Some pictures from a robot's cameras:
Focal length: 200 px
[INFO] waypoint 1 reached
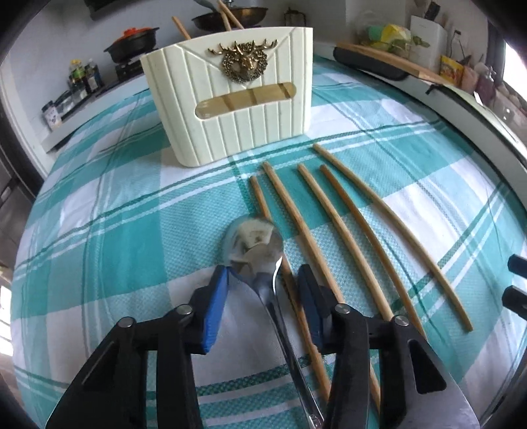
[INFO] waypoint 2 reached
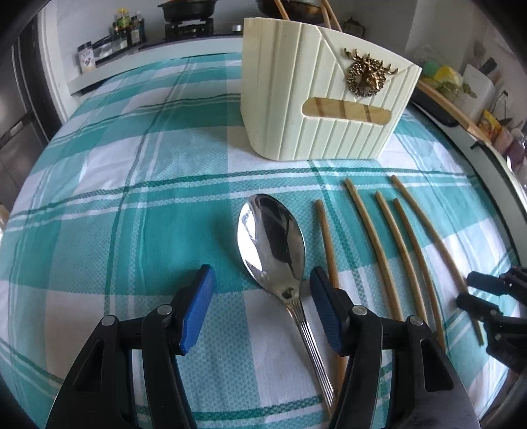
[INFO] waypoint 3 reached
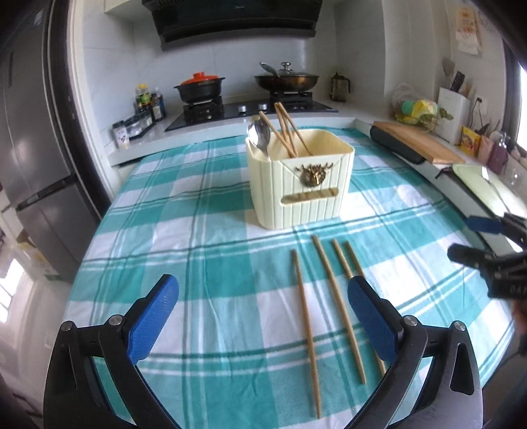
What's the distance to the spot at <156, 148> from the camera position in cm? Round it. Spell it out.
Sixty-six centimetres
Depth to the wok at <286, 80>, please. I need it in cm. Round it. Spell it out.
Seventy-four centimetres
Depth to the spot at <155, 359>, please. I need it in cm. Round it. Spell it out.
Eighteen centimetres
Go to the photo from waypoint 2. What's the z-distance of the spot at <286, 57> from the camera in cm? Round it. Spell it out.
Ten centimetres
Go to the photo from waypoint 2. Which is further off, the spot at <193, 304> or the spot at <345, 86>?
The spot at <345, 86>
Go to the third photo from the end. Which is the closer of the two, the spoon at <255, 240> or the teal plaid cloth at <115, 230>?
The spoon
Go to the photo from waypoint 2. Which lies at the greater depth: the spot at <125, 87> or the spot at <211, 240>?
The spot at <125, 87>
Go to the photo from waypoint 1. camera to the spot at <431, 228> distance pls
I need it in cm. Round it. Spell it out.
Thirteen centimetres
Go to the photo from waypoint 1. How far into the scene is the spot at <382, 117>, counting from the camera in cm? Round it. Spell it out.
Twenty-four centimetres
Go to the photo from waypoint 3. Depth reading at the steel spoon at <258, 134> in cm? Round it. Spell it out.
Thirty-four centimetres
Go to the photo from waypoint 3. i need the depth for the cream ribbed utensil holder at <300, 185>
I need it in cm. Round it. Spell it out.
Twenty-nine centimetres
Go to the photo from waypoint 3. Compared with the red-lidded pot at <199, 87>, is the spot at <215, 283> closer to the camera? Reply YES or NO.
YES
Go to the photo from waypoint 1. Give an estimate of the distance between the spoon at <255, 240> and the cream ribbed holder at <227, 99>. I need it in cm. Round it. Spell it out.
Twelve centimetres
